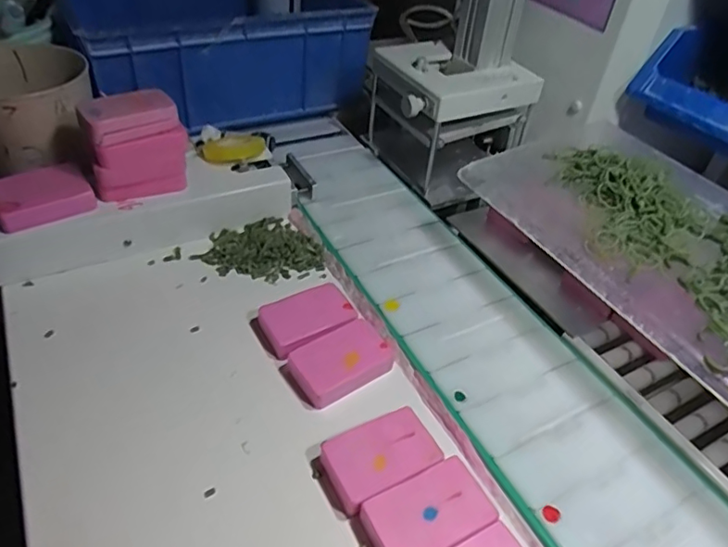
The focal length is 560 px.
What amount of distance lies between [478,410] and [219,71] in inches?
18.66

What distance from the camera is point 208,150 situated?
53.7cm

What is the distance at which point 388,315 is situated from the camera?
1.480 ft

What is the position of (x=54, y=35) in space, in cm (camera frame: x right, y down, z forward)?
(-34.3, -26.3, 61.5)

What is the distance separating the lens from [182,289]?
0.468 m

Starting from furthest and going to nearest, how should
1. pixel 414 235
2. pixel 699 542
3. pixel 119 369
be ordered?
1. pixel 414 235
2. pixel 119 369
3. pixel 699 542

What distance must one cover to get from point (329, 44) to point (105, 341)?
1.437ft

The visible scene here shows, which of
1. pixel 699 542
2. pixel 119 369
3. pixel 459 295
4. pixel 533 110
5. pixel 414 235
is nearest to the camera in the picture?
pixel 699 542

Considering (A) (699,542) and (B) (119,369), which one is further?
(B) (119,369)

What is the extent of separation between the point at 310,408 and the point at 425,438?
84mm

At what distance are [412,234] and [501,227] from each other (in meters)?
0.095

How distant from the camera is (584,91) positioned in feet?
1.840

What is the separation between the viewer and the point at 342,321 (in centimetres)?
42.7

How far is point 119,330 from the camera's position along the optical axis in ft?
1.420

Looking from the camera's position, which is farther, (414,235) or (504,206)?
(414,235)

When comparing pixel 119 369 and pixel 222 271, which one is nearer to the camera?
pixel 119 369

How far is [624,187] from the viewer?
1.338 ft

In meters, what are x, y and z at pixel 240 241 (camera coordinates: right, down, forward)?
(-0.113, -0.029, 0.510)

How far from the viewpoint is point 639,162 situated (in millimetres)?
419

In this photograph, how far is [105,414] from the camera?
14.95 inches

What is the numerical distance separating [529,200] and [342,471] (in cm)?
24.5

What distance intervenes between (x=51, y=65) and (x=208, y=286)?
0.930ft

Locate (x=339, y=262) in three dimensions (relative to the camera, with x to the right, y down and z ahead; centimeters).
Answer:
(-2.2, -1.0, 50.0)
